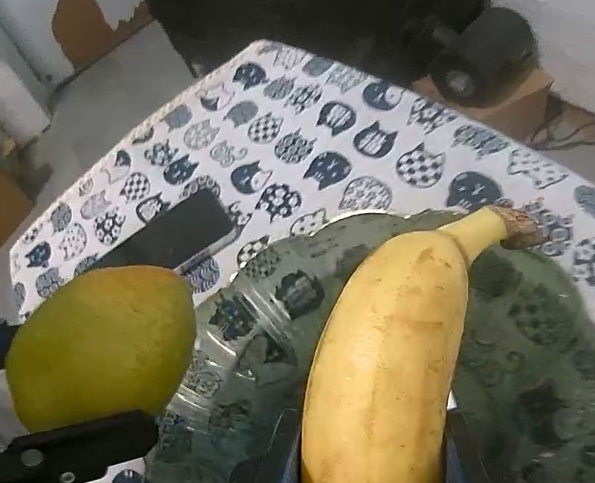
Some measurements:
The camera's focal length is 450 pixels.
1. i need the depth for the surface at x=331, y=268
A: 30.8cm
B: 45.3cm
A
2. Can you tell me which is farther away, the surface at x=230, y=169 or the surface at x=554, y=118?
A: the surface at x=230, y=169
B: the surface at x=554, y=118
B
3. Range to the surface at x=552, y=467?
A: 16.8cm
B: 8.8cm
A
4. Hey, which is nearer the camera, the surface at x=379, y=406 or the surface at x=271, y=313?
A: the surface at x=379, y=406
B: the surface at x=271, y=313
A
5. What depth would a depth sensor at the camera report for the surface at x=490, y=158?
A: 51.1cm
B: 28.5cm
B
